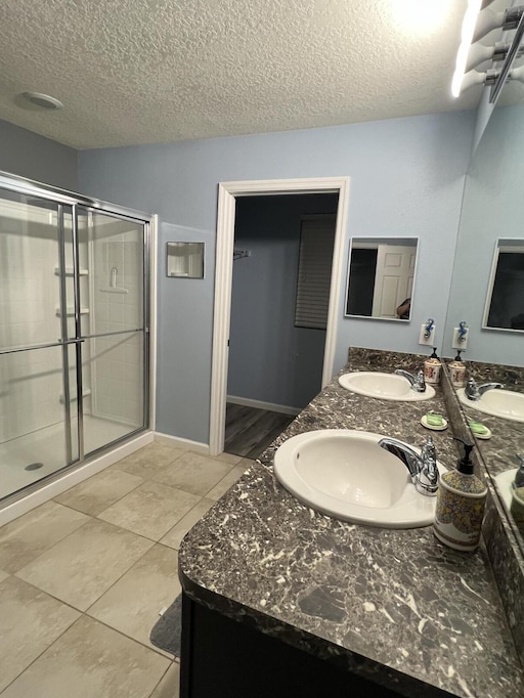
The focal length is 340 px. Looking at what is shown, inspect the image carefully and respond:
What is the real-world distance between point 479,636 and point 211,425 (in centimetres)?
228

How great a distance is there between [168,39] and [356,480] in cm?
186

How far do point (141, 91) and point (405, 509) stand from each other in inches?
88.4

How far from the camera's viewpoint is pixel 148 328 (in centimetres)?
272

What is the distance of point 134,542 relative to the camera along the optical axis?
179 cm

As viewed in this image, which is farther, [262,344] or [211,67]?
[262,344]

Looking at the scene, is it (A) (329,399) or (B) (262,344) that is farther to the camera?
(B) (262,344)

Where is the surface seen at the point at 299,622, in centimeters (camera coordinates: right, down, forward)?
(6, 40, 51)

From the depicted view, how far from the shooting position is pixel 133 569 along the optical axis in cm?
163

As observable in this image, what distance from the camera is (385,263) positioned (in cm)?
199

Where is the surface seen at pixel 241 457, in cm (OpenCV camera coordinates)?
(-16, 85, 270)

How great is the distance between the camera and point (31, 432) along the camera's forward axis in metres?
2.77

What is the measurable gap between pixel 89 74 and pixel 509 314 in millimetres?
2155

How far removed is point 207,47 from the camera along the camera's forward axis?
1.42m

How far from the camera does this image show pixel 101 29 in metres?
1.36

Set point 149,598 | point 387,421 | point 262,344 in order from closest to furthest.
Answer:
point 387,421, point 149,598, point 262,344

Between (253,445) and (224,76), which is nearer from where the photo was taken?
(224,76)

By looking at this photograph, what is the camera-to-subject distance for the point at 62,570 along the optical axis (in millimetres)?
1618

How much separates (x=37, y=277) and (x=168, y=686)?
8.92ft

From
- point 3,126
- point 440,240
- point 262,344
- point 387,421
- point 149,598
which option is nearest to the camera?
point 387,421

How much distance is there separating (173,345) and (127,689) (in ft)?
6.37

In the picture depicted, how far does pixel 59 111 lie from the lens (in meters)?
2.10

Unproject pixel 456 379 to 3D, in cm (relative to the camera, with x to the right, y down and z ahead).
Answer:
(77, 12, 131)
